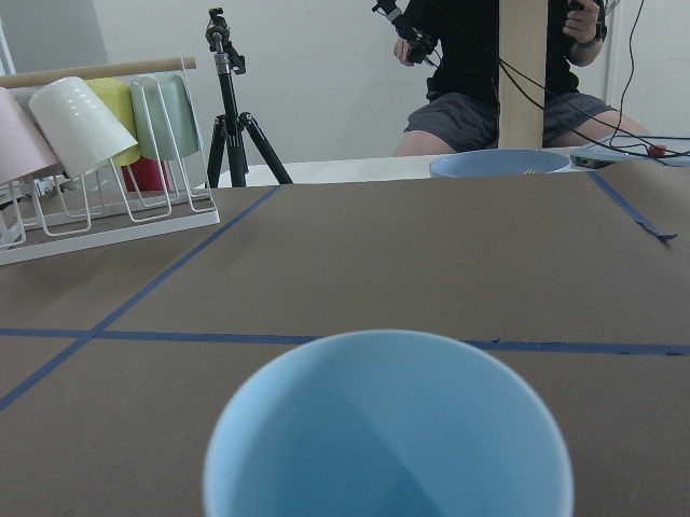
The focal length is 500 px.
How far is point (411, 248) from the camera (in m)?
0.431
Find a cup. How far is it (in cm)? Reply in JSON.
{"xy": [82, 129], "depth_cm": 48.3}
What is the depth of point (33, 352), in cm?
32.6
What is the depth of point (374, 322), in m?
0.319
